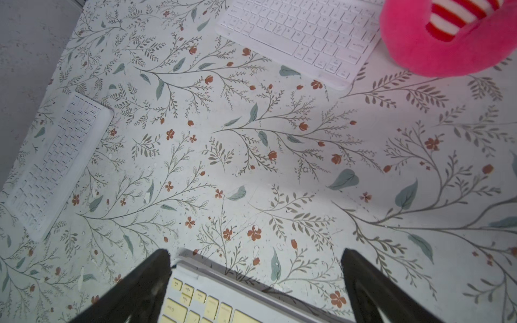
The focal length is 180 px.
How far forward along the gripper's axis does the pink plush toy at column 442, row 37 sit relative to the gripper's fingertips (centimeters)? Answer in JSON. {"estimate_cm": 13.5}
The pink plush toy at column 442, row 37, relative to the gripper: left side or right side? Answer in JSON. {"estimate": "right"}
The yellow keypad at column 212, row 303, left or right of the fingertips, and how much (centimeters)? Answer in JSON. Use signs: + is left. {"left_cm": 5.1}
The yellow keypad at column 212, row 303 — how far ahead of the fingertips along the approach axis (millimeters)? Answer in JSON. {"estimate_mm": 54}
